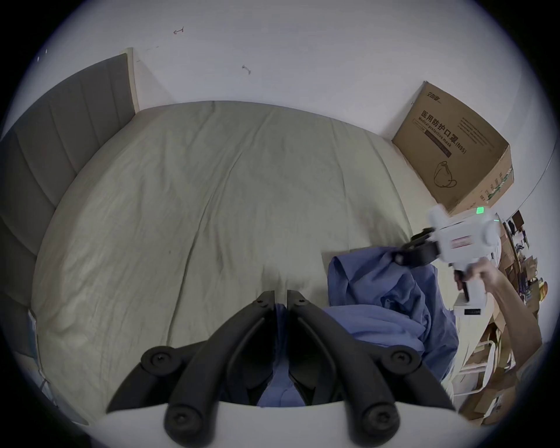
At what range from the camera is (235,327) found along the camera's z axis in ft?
0.224

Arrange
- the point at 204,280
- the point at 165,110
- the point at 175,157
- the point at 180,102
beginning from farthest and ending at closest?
the point at 180,102, the point at 165,110, the point at 175,157, the point at 204,280

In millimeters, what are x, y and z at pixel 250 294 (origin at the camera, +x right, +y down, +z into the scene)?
(-42, 97, 216)

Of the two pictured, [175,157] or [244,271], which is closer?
[244,271]

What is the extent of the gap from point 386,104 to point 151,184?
1098mm

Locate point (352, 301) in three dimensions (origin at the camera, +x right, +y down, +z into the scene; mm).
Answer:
(114, 121, 229)

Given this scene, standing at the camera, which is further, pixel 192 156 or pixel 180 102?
pixel 180 102

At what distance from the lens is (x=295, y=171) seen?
0.382 meters

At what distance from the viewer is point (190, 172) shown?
1.040 feet

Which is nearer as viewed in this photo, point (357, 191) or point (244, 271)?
point (244, 271)

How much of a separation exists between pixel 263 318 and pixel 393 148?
103.8 centimetres

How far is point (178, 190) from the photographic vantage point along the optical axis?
28.6 cm

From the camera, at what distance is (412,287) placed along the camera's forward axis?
216mm

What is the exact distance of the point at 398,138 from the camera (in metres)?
0.776

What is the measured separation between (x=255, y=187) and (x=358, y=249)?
0.779 feet

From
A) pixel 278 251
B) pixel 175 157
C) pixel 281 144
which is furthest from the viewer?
pixel 281 144

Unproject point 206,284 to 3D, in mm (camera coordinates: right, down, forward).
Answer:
(-105, 84, 210)

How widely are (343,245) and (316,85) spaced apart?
75.5cm

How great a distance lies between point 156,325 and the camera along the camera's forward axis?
0.159m

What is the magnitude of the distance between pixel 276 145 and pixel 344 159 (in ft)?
0.718

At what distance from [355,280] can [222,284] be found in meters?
0.207

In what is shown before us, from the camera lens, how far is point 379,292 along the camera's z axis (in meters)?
0.227

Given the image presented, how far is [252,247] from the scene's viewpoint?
257mm
